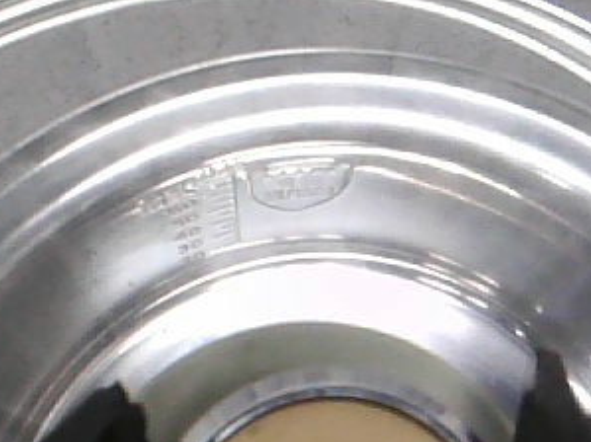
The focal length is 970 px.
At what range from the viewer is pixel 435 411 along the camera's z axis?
109mm

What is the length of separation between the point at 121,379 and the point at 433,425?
77 millimetres

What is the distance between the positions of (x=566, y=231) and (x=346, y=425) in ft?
0.29

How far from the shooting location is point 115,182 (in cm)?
17.8

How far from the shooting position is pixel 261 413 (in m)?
0.11

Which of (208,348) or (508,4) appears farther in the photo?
(508,4)

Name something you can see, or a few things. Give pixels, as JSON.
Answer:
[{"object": "clear glass lid", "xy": [370, 235]}]

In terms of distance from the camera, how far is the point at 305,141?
0.18m

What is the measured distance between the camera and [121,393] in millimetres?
114

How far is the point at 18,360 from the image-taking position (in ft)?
0.59

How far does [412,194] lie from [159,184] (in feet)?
0.15

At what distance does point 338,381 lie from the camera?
11.2cm

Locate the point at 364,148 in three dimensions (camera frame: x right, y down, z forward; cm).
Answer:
(1.3, -1.3, 17.9)

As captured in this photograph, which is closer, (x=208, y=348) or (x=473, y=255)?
(x=208, y=348)

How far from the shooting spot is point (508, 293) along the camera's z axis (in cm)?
18.2

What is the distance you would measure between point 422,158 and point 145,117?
51mm

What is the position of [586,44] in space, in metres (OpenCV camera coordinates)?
(0.053, -0.032, 0.177)
